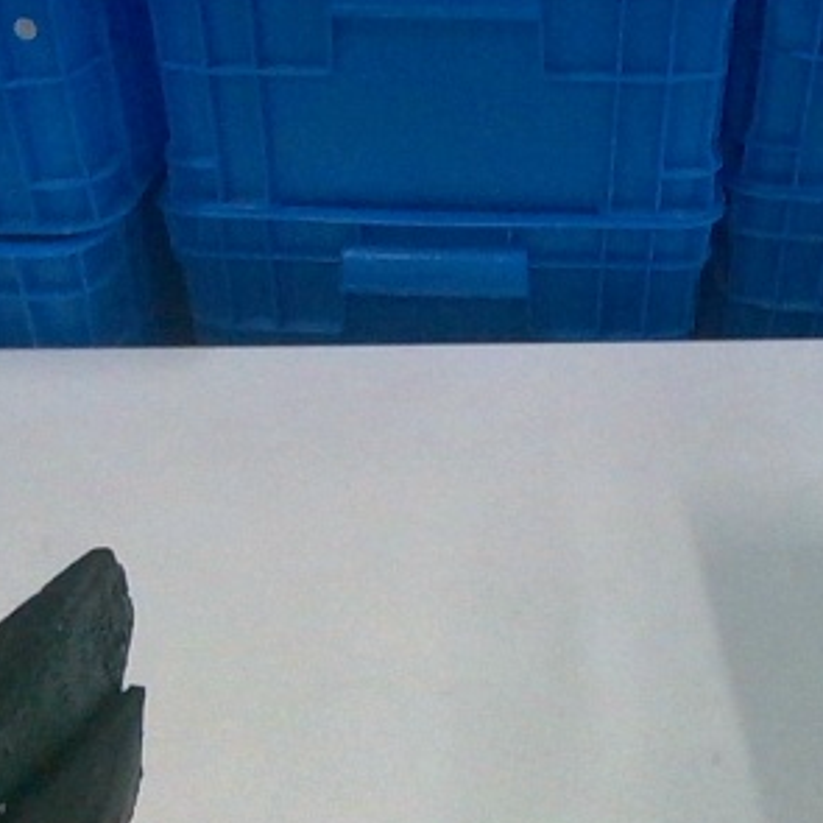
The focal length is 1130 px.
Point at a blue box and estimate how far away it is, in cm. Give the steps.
Location: (517, 57)
Opposite edges: (151, 6), (731, 11)
Size in pixels = sqrt((731 - 151)**2 + (11 - 6)**2) = 580 px
Physical size ~ 28.9 cm
Depth = focal length * physical size / size in pixels = 1130 * 28.9 / 580 = 56.3 cm
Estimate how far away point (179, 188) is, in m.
0.611
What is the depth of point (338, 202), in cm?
61.5
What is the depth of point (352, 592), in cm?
44.2
